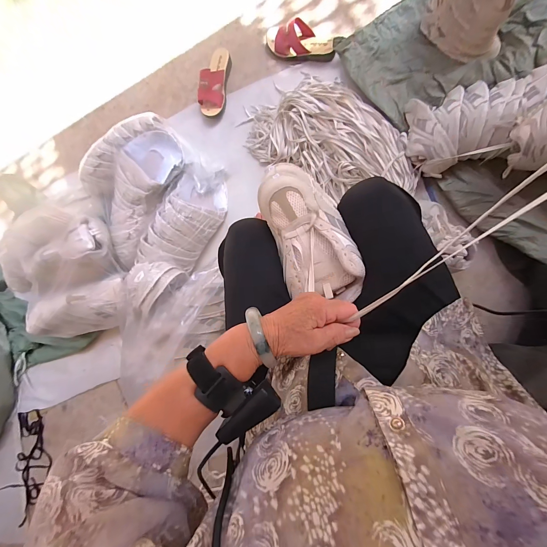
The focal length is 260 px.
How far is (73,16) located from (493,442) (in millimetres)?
2147

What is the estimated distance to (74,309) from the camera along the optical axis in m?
0.762

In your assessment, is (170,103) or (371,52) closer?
(371,52)

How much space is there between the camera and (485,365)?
336 millimetres

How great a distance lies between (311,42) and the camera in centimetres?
83.1

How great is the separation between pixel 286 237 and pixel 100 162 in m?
0.766

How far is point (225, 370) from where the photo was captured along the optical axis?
253 mm

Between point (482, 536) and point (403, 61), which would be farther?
point (403, 61)

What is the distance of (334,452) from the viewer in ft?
0.611

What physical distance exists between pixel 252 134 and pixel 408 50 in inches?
21.25

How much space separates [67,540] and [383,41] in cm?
121.6

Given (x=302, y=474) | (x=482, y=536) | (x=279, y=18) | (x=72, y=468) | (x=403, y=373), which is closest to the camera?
(x=482, y=536)

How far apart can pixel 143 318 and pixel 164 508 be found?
0.576 m

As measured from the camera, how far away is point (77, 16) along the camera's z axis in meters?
1.335

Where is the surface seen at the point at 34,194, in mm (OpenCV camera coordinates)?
(-895, -297, 990)

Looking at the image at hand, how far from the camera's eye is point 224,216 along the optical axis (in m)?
0.858

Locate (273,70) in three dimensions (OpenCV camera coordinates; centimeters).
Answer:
(0.1, -68.4, 89.0)

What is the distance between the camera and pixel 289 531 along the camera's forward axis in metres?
0.161

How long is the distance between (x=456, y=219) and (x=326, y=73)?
60.7 centimetres

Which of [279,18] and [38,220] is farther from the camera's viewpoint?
[279,18]

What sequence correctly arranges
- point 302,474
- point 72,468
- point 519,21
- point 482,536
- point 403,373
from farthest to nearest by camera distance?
point 519,21 → point 403,373 → point 72,468 → point 302,474 → point 482,536

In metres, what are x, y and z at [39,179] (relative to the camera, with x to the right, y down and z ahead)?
(-0.896, -0.361, 1.013)

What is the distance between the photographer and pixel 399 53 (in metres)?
0.820
